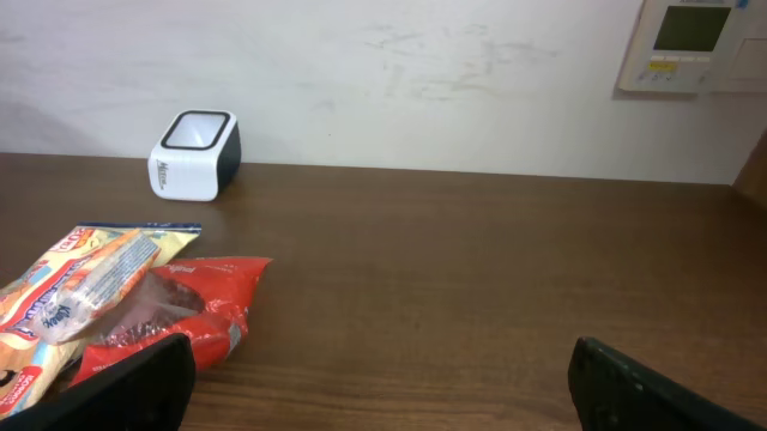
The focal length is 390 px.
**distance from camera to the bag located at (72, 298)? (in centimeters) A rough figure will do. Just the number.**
29

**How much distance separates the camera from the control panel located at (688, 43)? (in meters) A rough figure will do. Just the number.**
0.55

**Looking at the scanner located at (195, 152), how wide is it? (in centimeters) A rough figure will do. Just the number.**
12

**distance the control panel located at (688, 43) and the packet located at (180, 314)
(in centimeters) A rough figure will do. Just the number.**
71

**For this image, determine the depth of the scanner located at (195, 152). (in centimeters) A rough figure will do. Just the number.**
49

